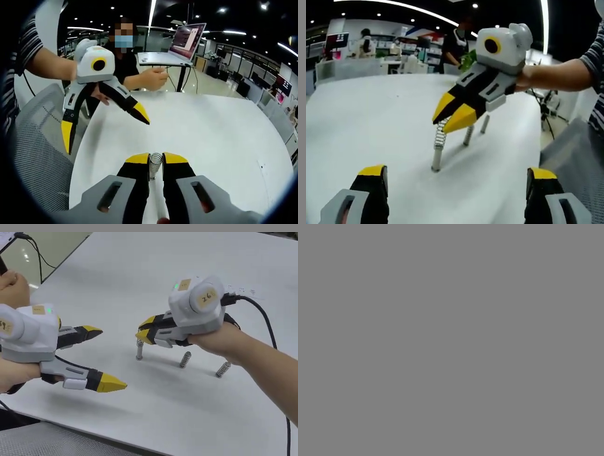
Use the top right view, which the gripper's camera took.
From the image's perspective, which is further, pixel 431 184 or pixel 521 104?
pixel 521 104

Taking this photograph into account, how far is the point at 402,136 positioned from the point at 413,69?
278.7 centimetres

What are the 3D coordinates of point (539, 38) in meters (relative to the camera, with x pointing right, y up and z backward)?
(2.940, 2.630, -2.931)

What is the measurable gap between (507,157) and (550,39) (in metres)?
4.65

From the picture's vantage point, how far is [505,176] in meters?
0.21

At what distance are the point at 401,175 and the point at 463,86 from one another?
184 millimetres

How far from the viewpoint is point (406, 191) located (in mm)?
151

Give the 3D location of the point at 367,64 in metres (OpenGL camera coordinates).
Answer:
(-0.863, 0.461, -0.885)

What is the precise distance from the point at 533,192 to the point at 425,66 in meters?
3.41

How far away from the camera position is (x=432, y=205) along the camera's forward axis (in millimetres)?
140

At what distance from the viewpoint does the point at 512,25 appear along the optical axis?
13.7 centimetres

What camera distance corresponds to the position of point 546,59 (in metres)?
3.29

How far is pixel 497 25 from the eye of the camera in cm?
349.7

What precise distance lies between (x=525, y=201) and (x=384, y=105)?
0.51m

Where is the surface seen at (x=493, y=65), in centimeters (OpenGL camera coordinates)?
(6.1, 7.6, -17.9)

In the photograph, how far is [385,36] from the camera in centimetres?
326.9

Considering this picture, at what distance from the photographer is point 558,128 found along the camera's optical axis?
2.63 meters

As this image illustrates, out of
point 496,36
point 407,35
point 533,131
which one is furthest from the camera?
point 407,35

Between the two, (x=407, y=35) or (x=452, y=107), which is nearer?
(x=452, y=107)

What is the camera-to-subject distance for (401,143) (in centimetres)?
25.2

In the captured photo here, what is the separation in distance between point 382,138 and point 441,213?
20.8 cm

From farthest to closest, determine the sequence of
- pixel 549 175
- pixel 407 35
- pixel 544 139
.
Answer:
pixel 407 35 > pixel 544 139 > pixel 549 175
